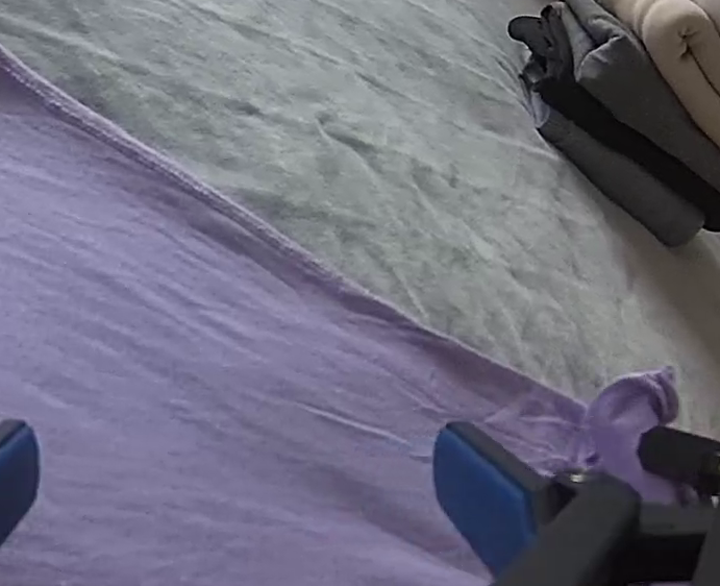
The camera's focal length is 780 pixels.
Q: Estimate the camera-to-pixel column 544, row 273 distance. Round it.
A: 43 cm
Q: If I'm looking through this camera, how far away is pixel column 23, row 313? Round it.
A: 19 cm
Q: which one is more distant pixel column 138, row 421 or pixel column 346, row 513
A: Pixel column 346, row 513
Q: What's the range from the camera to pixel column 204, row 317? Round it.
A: 23 cm
